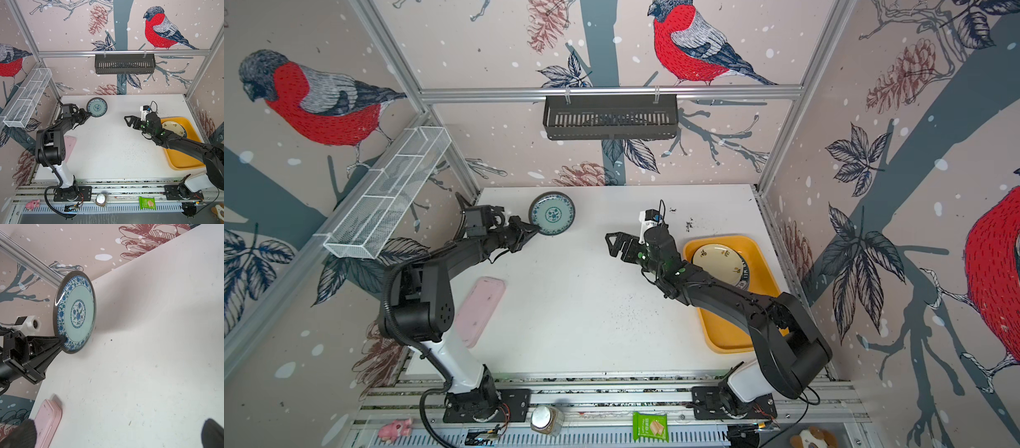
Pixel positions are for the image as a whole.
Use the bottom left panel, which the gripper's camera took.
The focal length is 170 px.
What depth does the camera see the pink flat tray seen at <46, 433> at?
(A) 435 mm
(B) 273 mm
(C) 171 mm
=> A
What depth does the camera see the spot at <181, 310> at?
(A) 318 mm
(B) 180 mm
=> A
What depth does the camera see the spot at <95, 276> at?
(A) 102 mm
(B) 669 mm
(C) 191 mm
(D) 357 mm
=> B
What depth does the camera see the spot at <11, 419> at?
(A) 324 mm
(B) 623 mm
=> B
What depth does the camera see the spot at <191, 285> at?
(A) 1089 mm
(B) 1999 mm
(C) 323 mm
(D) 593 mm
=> C
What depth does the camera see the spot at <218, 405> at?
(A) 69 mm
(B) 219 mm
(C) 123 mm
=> B
